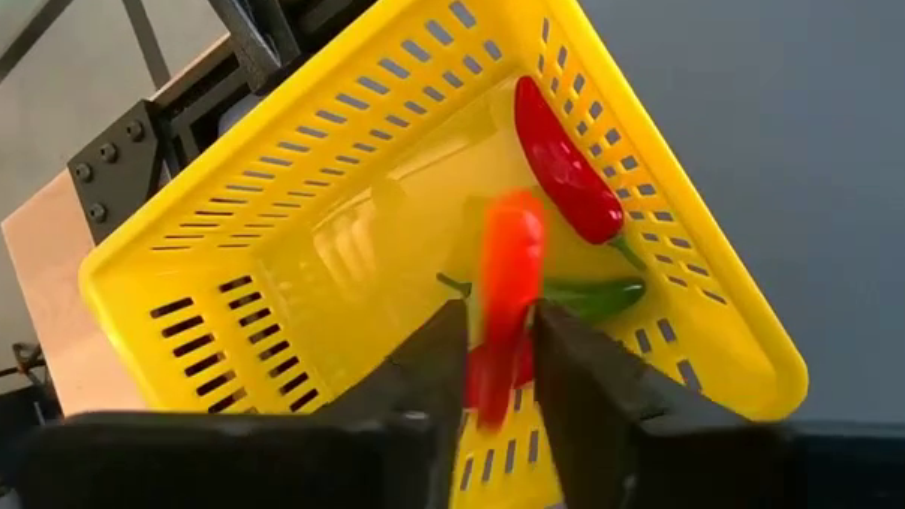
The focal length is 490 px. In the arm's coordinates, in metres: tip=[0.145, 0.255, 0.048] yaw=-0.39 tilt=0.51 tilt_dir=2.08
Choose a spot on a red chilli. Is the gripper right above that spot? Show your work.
Red chilli: pixel (567, 166)
Where the gripper would land: (546, 299)
Error right in the picture ≈ 0.007 m
Error up in the picture ≈ 0.040 m
Picture right, in the arm's axes = (cos(yaw), sin(yaw)) = (cos(-0.39), sin(-0.39)) = (0.925, -0.380)
Picture up, in the arm's axes = (-sin(yaw), cos(yaw)) = (0.380, 0.925)
Move = error right × picture right + error up × picture up = 0.007 × (0.925, -0.380) + 0.040 × (0.380, 0.925) = (0.022, 0.034) m
New position = tip + move = (0.145, 0.255) + (0.022, 0.034) = (0.167, 0.289) m
Distance to move = √(0.022² + 0.034²) = 0.040 m
Lined up (within 0.02 m)? 0.040 ≥ 0.02, so no
